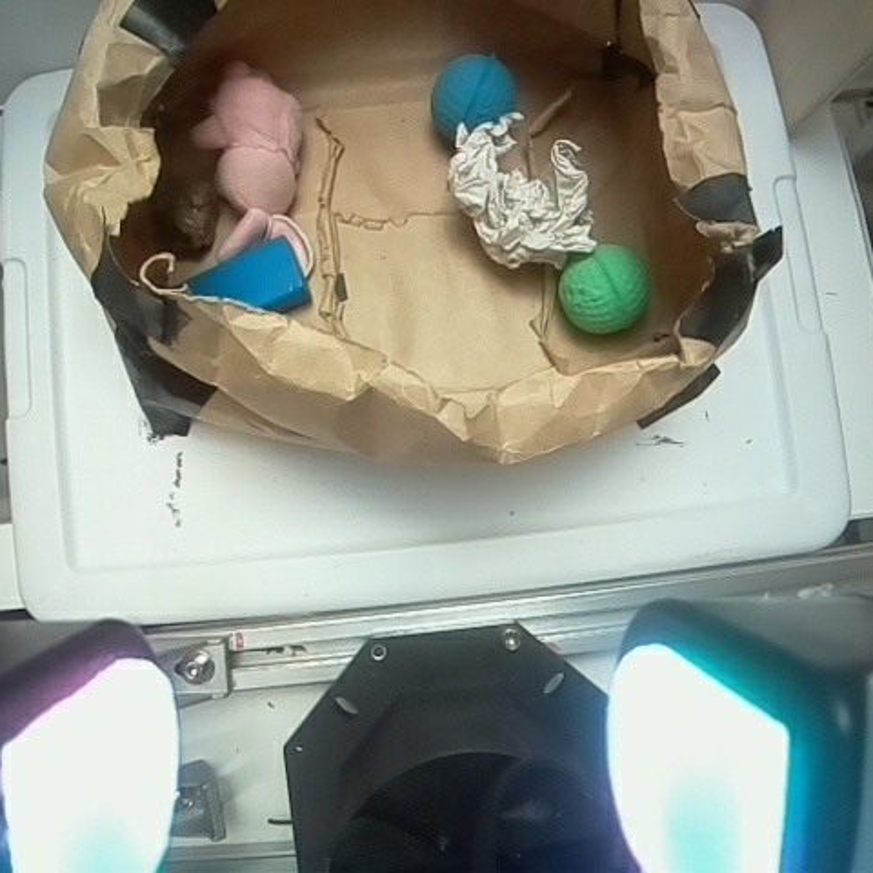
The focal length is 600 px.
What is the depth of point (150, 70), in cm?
19.8
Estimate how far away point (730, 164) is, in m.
0.182
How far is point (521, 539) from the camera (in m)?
0.267
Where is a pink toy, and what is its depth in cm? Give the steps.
Position in the image: (251, 122)
Edges: (240, 62), (256, 245)
Apparent size = sqrt((256 - 240)^2 + (245 - 62)^2) = 184 px
True size: about 8.2 cm
Distance = focal length * true size / apparent size = 600 * 8.2 / 184 = 26.7 cm
